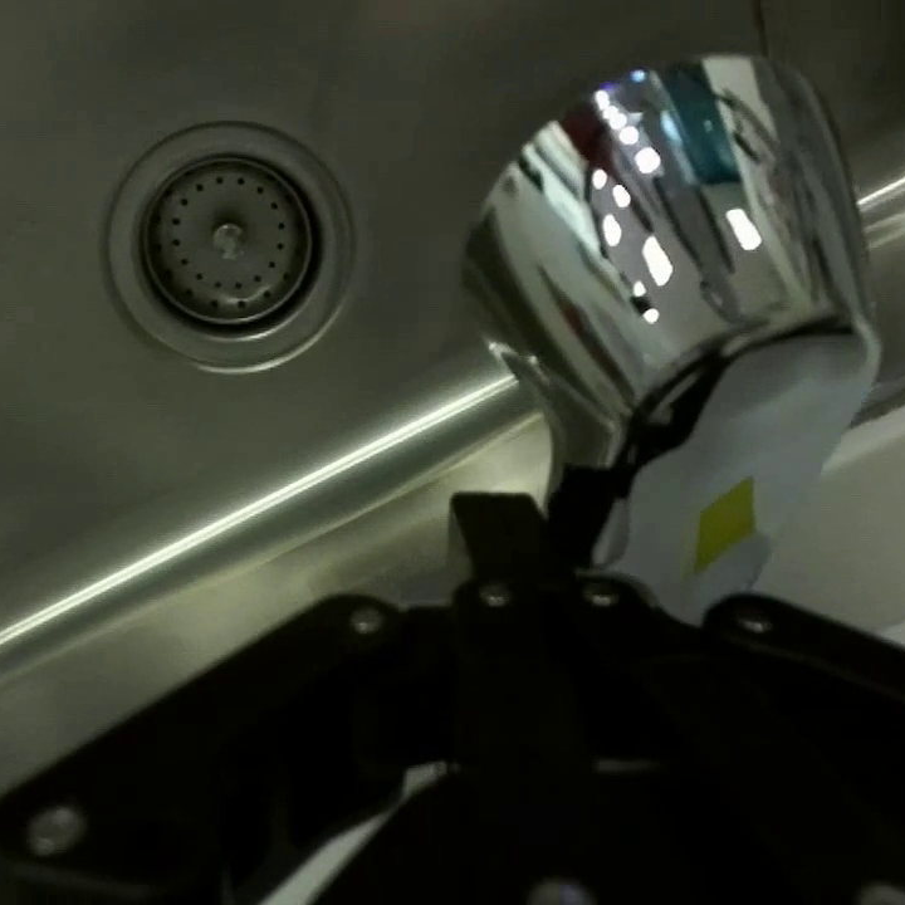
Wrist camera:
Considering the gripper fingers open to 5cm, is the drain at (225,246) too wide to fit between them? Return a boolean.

true

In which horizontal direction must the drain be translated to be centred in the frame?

right

